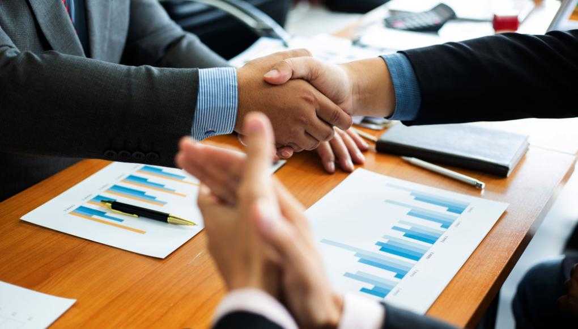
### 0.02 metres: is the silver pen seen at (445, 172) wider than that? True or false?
false

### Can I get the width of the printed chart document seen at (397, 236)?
0.22 metres

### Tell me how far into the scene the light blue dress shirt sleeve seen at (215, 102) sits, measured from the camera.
1.32 metres

